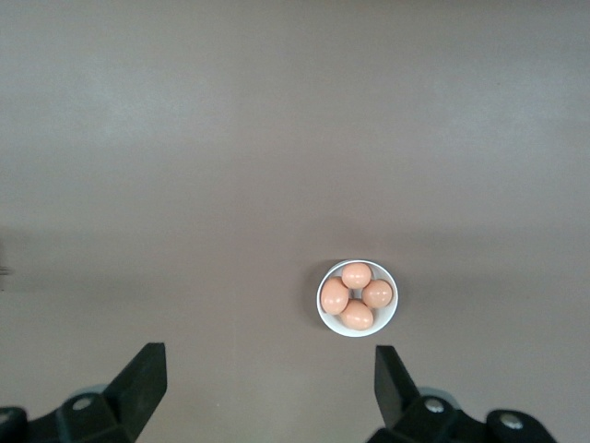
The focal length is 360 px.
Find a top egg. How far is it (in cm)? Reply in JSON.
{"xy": [355, 272], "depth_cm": 50.5}
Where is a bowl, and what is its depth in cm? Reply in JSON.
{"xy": [382, 316], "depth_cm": 54.1}
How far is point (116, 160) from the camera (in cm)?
52.2
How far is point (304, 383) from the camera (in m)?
0.593
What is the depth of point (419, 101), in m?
0.515
